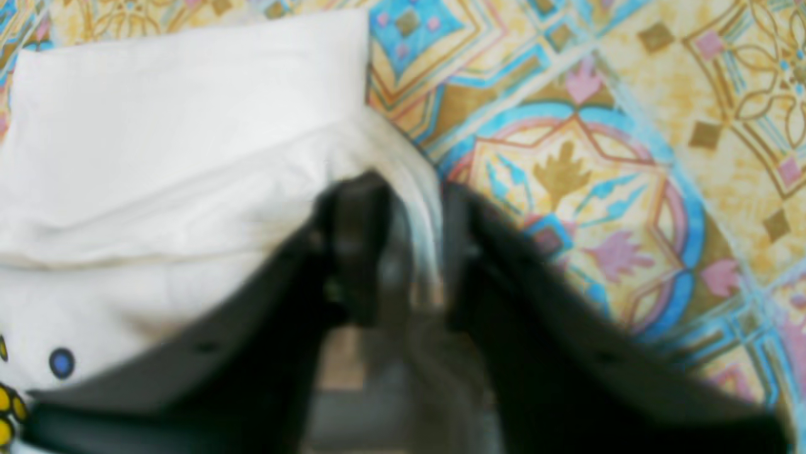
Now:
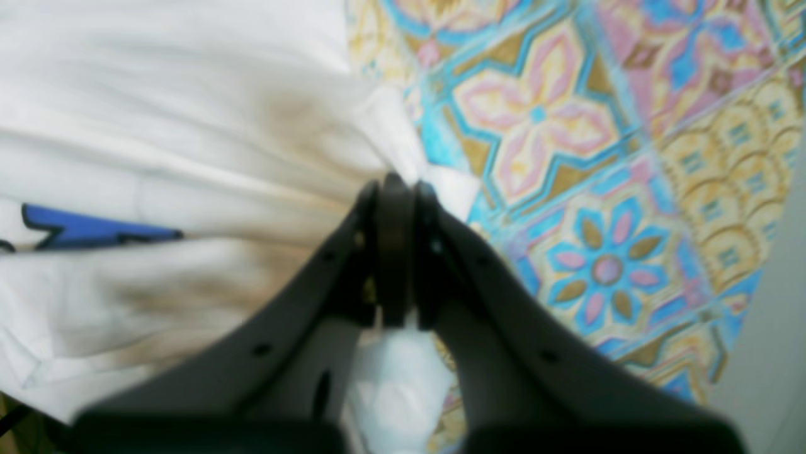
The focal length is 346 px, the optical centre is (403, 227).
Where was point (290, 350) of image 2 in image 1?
on the gripper
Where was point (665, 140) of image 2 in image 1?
out of view
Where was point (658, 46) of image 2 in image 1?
out of view
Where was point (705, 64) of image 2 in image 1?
out of view
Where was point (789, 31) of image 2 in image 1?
out of view
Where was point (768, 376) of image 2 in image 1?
out of view
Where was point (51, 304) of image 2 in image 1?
out of view
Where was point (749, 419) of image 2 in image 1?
out of view
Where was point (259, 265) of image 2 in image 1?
out of view
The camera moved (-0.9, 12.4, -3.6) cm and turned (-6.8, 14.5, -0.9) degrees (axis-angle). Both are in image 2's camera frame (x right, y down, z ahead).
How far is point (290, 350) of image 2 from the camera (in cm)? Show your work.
In image 1: it moves with the camera, so can't triangulate
Depth ≈ 5.8 cm
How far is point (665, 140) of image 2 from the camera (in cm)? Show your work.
In image 1: out of view, so can't triangulate
Depth ≈ 17.6 cm
